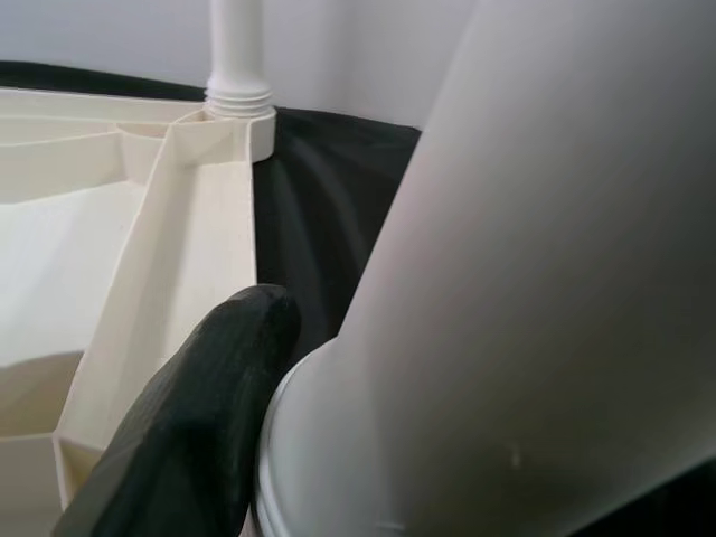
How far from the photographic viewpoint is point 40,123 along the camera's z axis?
0.314 metres

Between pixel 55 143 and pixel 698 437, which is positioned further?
pixel 55 143

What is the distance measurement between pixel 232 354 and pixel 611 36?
0.063 m

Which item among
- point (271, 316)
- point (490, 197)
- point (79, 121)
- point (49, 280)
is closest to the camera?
point (490, 197)

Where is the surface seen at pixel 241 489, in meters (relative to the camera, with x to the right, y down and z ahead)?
(-0.016, 0.030, 0.060)

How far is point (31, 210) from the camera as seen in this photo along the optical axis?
0.290 meters

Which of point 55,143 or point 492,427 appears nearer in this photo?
point 492,427

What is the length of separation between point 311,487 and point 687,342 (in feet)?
0.175

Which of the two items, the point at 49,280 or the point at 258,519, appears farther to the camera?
the point at 49,280

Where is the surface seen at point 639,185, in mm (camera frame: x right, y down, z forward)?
(31, -9, 50)

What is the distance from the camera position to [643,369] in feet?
0.185

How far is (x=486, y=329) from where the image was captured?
61mm

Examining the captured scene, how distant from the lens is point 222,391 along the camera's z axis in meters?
0.062

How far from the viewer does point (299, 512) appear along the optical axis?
6.6cm

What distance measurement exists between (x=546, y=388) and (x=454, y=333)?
0.015 metres

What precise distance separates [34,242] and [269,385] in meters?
0.271

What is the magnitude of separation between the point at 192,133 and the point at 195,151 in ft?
0.048

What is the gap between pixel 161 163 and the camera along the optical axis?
30.4 cm

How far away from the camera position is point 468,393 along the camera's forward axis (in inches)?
2.56

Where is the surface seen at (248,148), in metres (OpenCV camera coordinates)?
(-0.090, -0.096, 0.362)

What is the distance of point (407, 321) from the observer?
0.063m

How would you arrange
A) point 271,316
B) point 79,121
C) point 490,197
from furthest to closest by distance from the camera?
point 79,121 > point 271,316 > point 490,197
